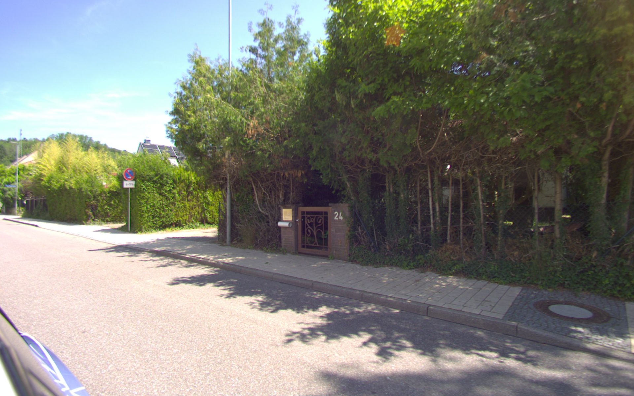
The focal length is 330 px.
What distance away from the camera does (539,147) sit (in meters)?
4.66

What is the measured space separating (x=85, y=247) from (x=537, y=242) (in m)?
12.9

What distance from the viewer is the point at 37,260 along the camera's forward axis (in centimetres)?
861

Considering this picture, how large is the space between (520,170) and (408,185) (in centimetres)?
199

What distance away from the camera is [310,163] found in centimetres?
926

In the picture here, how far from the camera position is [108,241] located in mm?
12873

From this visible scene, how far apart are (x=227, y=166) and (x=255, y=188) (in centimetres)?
113

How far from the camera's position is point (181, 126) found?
10027 mm

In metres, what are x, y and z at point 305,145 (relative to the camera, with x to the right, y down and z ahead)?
(-0.15, -1.20, 7.86)

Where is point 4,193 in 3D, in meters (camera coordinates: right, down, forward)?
(-38.29, -0.42, 41.03)

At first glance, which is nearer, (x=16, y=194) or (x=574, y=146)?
(x=574, y=146)

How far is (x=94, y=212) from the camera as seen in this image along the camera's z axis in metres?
20.4

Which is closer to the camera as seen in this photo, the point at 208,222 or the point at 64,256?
the point at 64,256

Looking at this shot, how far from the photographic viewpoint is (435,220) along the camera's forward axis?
7.05 m

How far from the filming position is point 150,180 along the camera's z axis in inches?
612

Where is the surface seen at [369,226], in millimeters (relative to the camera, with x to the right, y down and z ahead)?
(1308, 644, 7425)

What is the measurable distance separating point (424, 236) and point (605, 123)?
10.9 ft

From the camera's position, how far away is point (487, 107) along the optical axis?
189 inches

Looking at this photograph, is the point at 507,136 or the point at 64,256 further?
the point at 64,256

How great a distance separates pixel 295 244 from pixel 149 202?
990 cm

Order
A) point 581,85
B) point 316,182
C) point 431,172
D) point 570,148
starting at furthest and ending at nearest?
point 316,182 > point 431,172 > point 570,148 > point 581,85

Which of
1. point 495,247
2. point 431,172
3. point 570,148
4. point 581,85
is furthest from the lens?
point 431,172

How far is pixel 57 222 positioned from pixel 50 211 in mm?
2725
